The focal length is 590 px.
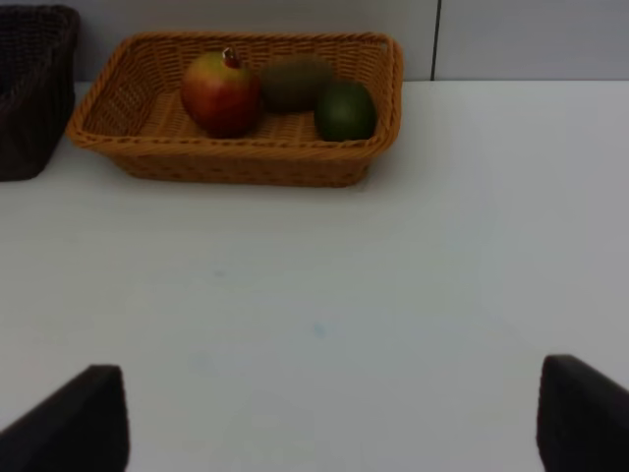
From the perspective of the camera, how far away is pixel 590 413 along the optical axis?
100 mm

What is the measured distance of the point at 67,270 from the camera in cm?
50.7

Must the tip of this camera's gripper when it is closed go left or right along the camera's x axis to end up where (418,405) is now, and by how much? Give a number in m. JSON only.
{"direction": "right", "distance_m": 0.067}

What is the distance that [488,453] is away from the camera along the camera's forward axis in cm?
37.6

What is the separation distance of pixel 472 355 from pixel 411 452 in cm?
8.7

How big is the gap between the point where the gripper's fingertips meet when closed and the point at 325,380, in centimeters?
30.7

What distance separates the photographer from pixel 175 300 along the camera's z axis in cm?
47.8

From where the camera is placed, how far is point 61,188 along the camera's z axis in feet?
1.919

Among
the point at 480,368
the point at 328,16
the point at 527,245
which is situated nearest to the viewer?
the point at 480,368

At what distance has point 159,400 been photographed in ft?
1.364

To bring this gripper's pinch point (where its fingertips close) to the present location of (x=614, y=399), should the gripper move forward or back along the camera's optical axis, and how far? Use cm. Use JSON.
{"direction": "back", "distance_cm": 2.4}

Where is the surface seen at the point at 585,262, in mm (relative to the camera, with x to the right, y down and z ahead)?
(220, 18, 481)

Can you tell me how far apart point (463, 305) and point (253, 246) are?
7.21 inches

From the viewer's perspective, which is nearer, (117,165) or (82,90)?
(117,165)

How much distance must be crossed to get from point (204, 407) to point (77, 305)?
0.489ft

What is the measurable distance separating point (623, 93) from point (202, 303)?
497 millimetres

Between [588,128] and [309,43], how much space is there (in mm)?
298

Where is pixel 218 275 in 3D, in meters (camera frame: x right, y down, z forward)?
(-0.078, 0.030, 0.494)

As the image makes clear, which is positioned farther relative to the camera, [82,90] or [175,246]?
[82,90]

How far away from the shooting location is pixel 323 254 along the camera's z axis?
504mm

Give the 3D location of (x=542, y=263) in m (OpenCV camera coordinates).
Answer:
(0.186, 0.019, 0.483)

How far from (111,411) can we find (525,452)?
0.330 meters

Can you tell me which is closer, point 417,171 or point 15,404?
point 15,404

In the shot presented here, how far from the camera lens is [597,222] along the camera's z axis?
20.10 inches

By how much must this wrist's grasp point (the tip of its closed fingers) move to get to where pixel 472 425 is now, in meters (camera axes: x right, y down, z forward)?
(0.100, 0.090, 0.270)

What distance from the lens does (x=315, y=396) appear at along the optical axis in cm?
41.1

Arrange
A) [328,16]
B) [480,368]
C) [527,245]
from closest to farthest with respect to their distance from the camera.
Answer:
[480,368] → [527,245] → [328,16]
